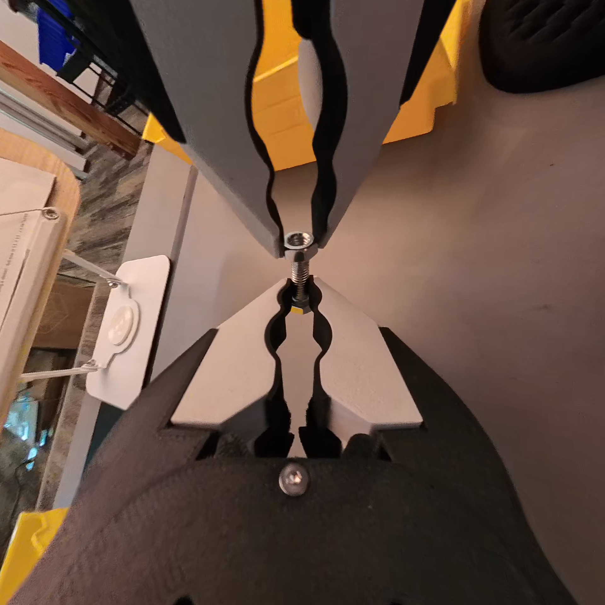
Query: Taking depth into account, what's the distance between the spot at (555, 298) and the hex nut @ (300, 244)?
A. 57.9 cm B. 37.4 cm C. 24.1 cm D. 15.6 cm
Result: D. 15.6 cm
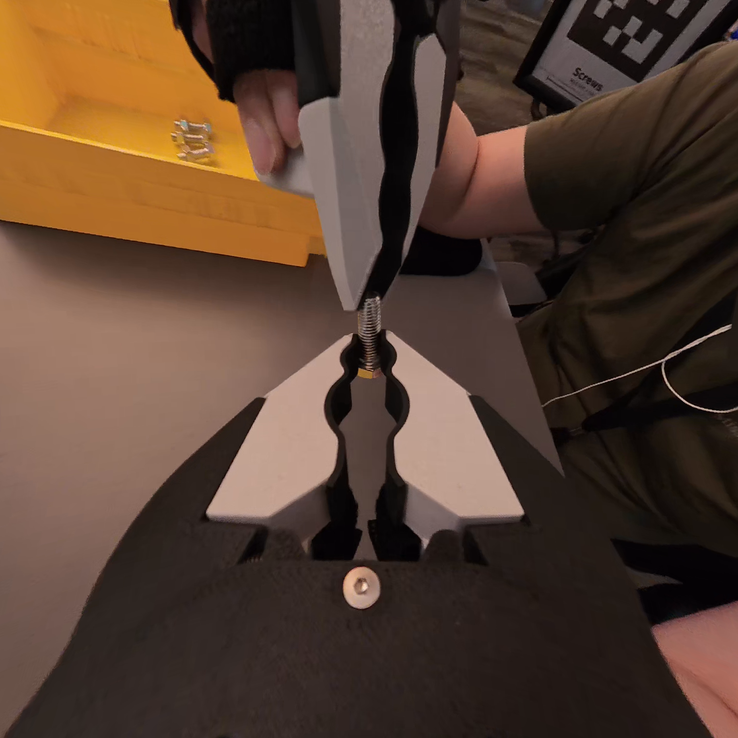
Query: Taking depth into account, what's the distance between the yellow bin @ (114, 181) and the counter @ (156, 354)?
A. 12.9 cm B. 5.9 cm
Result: A. 12.9 cm
